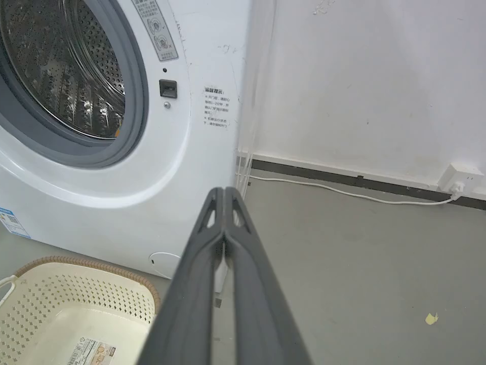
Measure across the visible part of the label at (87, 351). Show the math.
Real size ≈ 8.6 cm
Endpoints: (73, 351), (115, 351)
Size in pixels = 115 - 73 = 42 px
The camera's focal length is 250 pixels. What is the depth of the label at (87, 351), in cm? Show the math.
Distance = focal length × real size / size in pixels = 250 × 8.6 / 42 = 51.2 cm
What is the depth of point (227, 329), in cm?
53.9
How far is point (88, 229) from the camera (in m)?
0.55
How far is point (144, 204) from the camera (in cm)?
44.2
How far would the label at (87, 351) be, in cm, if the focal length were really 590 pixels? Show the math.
Distance = focal length × real size / size in pixels = 590 × 8.6 / 42 = 120.8 cm
